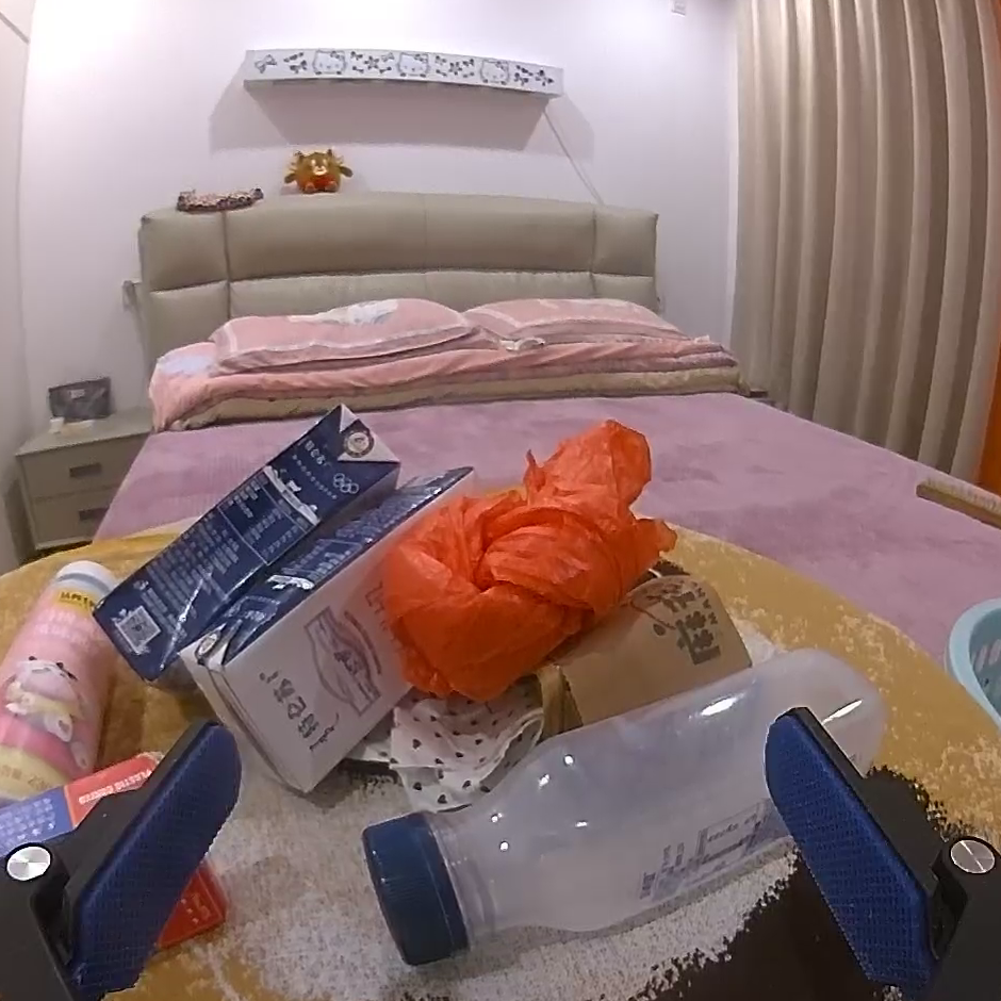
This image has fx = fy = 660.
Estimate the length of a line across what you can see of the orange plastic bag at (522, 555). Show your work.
Real size ≈ 5.6 cm
Endpoints: (482, 494), (577, 636)
Size in the image = √((577 − 482)² + (636 − 494)²) = 171 px
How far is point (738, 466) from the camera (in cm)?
121.8
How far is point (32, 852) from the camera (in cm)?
6.0
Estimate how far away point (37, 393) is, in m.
1.879
